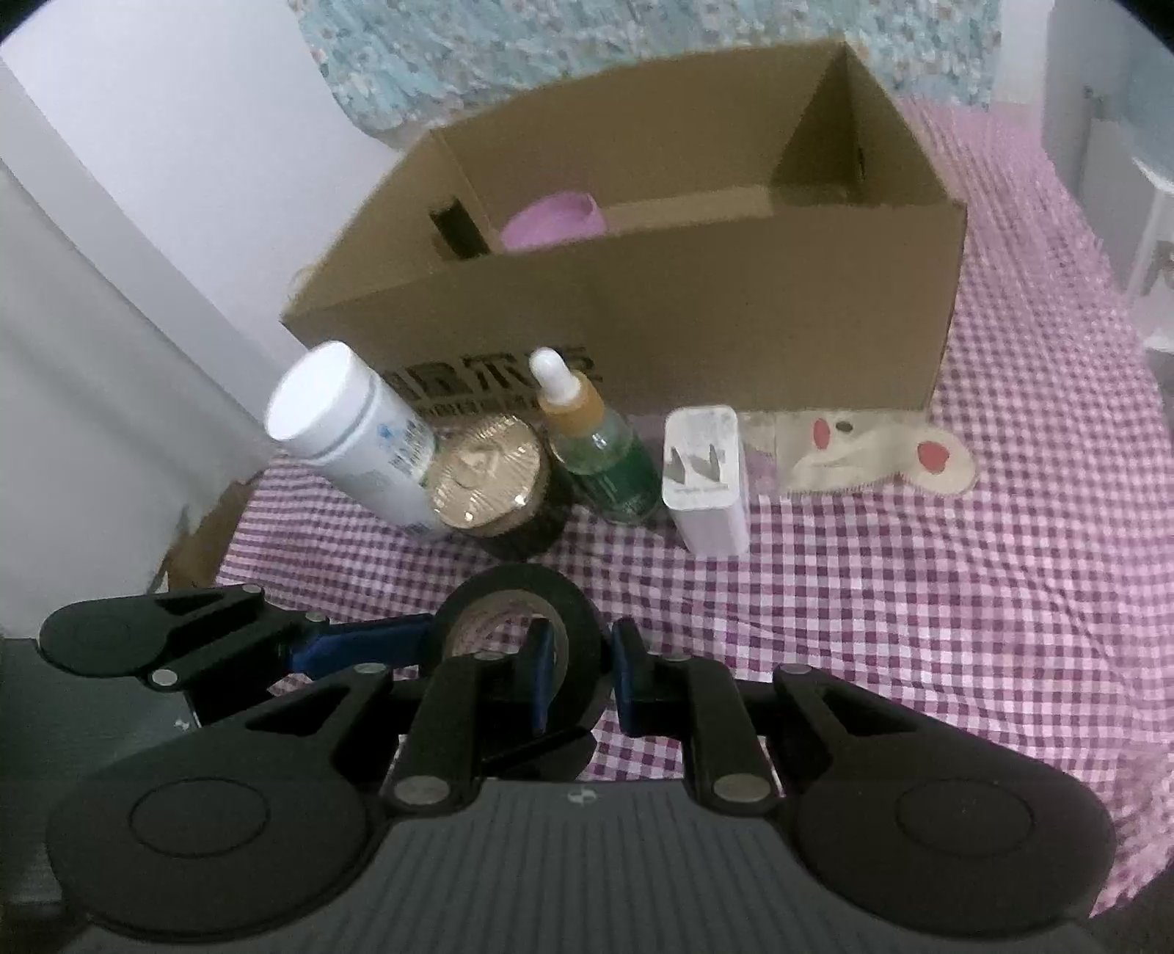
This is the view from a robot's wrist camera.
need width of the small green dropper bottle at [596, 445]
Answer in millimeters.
roughly 30 millimeters
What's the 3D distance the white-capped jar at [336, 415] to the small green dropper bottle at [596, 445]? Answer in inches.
Around 4.2 inches, point to point.
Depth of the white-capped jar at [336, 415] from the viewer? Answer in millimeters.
I'd say 208 millimeters.
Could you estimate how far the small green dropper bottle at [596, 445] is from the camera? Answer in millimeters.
Roughly 207 millimeters from the viewpoint.
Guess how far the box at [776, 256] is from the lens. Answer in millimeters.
The depth is 164 millimeters.
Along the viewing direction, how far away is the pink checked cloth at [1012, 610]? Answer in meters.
The depth is 0.168 meters.
